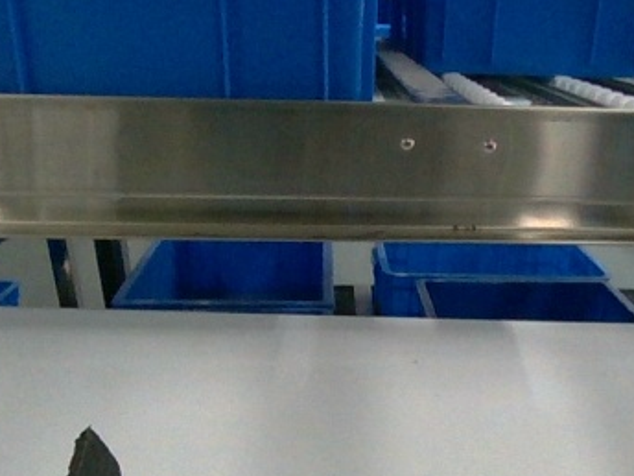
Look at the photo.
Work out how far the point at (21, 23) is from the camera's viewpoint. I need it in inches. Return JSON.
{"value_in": 20.4}

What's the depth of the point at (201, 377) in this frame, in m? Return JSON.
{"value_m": 0.543}

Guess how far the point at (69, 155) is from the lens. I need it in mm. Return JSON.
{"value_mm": 530}

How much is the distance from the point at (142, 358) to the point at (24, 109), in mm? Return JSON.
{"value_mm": 189}

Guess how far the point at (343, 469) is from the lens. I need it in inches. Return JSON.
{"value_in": 18.0}

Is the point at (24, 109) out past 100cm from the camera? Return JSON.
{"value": false}

